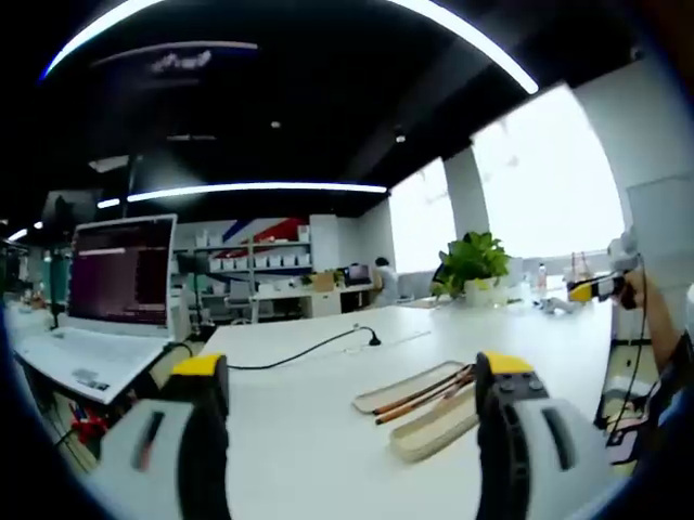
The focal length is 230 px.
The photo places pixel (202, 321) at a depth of 3.43 m.
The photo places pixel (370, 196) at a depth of 5.19 m.
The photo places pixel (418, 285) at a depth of 3.73 m.
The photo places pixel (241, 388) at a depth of 0.36 m.
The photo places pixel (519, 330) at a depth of 0.51 m.
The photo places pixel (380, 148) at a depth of 3.11 m.
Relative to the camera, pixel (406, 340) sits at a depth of 0.64 m.
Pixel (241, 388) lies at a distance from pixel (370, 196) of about 5.16 m.
